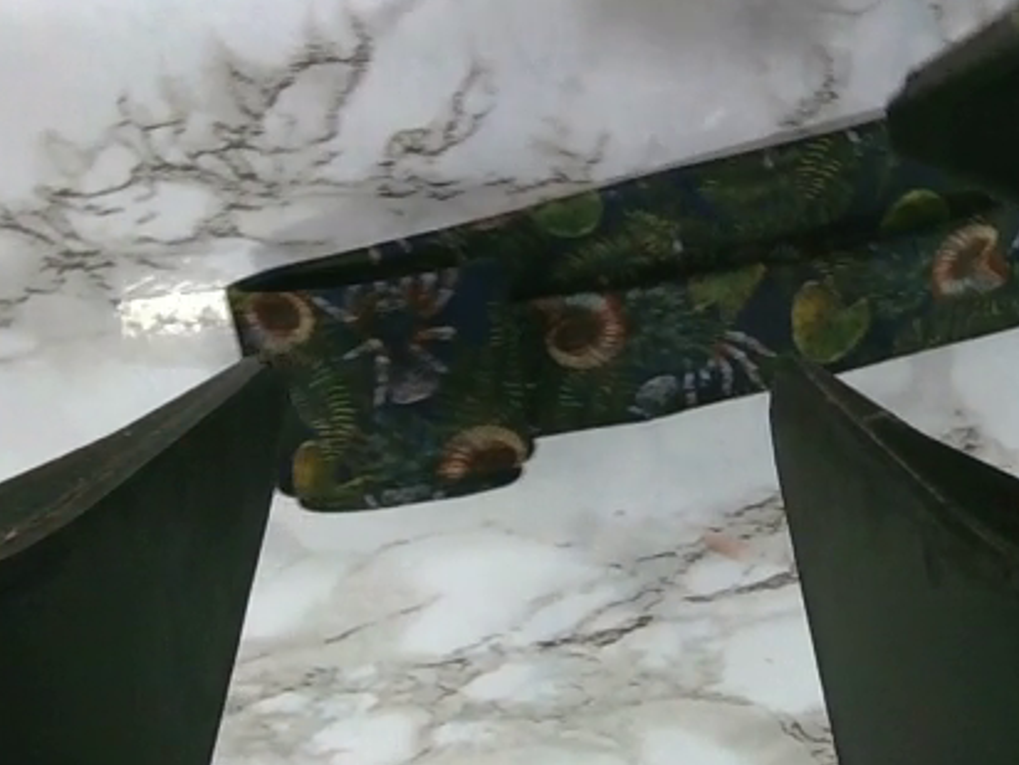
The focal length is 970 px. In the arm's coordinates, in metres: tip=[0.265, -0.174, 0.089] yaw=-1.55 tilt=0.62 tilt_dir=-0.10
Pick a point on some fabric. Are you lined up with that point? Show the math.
Fabric: pixel (651, 298)
Spot straight below the gripper: (510, 294)
Error right in the image ≈ 0.032 m
Error up in the image ≈ -0.008 m
Image right, in the arm's axes = (cos(yaw), sin(yaw)) = (cos(-1.55), sin(-1.55)) = (0.021, -1.000)
Image up, in the arm's axes = (-sin(yaw), cos(yaw)) = (1.000, 0.021)
Move = error right × image right + error up × image up = 0.032 × (0.021, -1.000) + (-0.008) × (1.000, 0.021) = (-0.007, -0.032) m
Goal = tip + move = (0.265, -0.174) + (-0.007, -0.032) = (0.258, -0.206) m
Distance to move = √((-0.007)² + (-0.032)²) = 0.033 m
Lined up (within 0.02 m)? 0.033 ≥ 0.02, so no
